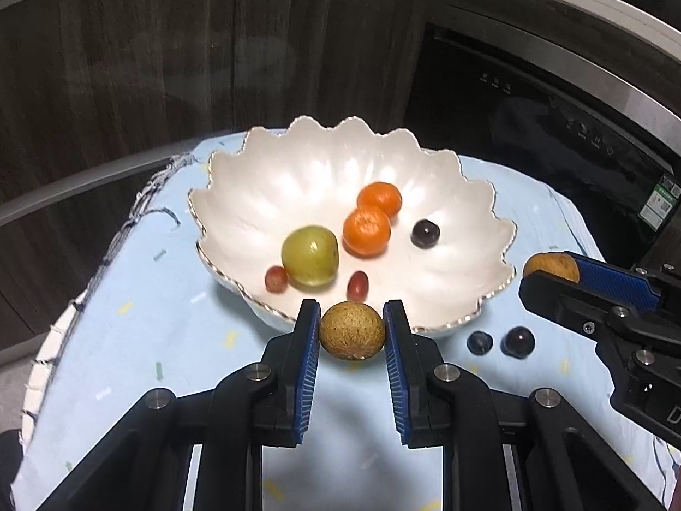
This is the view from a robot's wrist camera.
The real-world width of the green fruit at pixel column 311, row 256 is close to 4 cm.
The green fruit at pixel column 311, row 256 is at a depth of 25 cm.
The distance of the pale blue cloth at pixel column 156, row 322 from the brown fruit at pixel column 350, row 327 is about 20 cm.
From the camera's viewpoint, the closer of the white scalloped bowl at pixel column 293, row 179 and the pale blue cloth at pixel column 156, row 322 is the pale blue cloth.
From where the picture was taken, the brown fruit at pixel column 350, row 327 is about 11 cm away.
